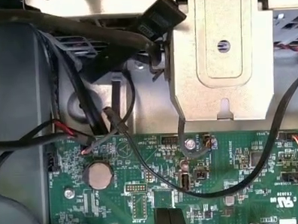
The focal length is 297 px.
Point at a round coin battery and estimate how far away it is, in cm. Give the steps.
Pixel: (99, 175)
Edges: (88, 164), (109, 185)
Apparent size = √((109 - 88)² + (185 - 164)²) = 30 px
Physical size ≈ 2.2 cm
Depth = focal length · physical size / apparent size = 297 · 2.2 / 30 = 21.8 cm
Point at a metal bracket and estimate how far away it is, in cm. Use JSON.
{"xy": [224, 54], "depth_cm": 14.2}
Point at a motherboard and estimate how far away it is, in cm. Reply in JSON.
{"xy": [235, 219], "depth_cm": 22.9}
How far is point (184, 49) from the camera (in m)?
0.143
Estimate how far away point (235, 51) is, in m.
0.142
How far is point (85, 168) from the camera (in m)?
0.224
